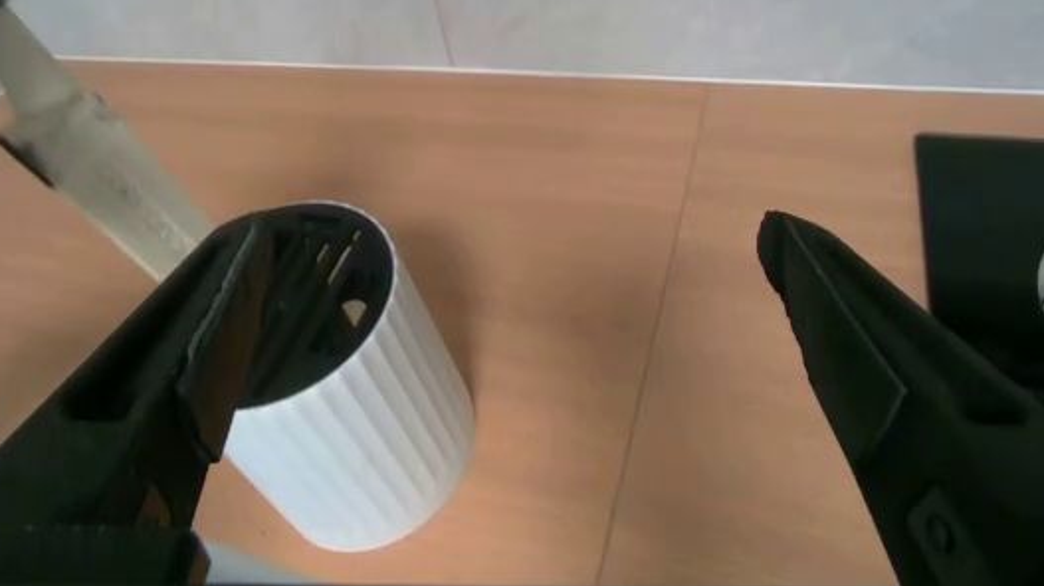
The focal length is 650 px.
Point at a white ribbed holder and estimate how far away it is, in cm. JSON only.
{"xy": [349, 452], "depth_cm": 36.3}
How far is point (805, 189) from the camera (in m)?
0.609
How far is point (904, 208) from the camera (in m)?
0.571
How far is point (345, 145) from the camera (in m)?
0.807
